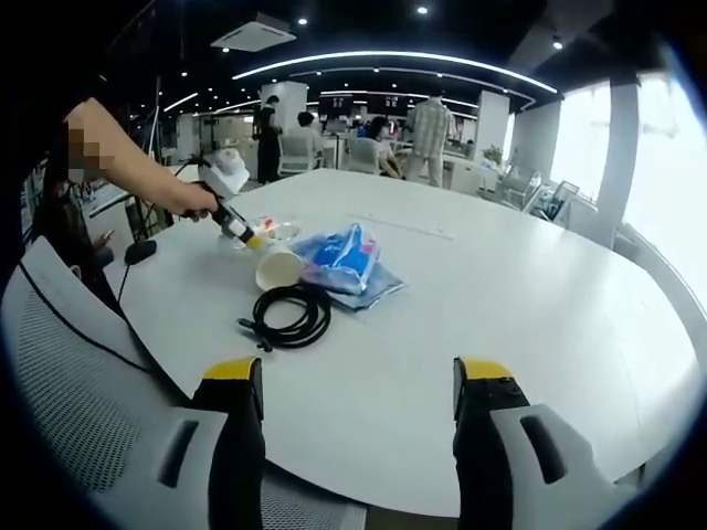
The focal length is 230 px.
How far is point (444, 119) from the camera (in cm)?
224.7
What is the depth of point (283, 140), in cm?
277.5
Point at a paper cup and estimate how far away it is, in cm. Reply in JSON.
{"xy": [281, 265], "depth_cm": 34.4}
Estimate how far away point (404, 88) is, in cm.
473.6
